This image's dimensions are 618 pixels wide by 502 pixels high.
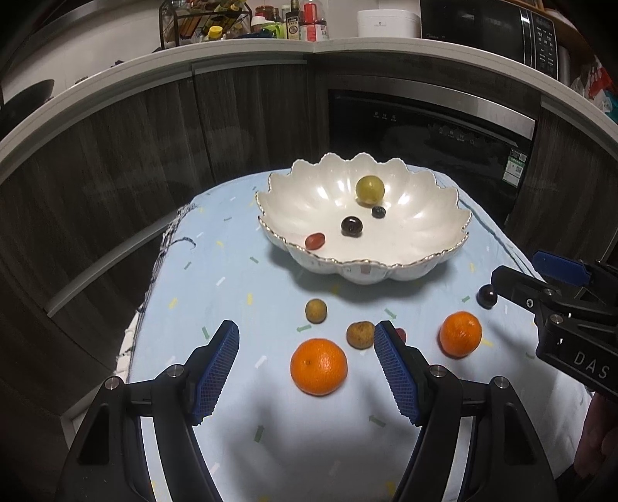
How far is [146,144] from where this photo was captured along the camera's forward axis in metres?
0.380

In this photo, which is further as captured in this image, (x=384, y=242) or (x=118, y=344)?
(x=118, y=344)

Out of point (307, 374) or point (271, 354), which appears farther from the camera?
point (271, 354)

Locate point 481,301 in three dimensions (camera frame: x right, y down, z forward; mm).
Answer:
(211, 45, 221)

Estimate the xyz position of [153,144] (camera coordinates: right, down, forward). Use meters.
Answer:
(-0.327, -0.261, 0.393)

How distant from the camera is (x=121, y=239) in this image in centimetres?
43.9

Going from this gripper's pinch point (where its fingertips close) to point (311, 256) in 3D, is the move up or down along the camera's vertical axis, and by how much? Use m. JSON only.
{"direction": "up", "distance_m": 0.041}

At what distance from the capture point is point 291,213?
34.7 cm

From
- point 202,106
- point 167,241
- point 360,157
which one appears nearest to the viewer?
point 167,241

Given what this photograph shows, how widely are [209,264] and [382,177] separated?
12.44 inches

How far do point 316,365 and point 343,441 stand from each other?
71 mm

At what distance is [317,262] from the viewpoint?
0.220 m

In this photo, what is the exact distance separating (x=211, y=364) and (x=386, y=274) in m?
0.175

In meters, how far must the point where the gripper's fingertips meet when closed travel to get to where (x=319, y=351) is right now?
0.055

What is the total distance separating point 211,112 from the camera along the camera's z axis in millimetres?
448

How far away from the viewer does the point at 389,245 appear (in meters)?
0.301

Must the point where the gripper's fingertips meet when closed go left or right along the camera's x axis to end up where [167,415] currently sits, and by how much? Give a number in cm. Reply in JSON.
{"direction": "left", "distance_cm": 4.0}

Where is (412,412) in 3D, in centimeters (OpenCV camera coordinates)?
(3.7, 5.0, 6.2)

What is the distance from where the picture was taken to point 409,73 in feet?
1.301

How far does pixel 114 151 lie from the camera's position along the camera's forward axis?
33.3 centimetres

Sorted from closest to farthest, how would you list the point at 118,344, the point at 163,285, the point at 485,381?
the point at 485,381 → the point at 163,285 → the point at 118,344

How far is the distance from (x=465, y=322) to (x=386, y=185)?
277 mm

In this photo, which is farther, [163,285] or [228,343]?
[163,285]

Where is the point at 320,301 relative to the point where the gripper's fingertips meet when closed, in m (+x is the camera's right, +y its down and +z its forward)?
(0.018, 0.003, 0.103)

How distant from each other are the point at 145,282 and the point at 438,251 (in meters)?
0.656

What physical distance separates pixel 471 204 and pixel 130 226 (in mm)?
740

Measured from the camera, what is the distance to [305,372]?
16.6 cm
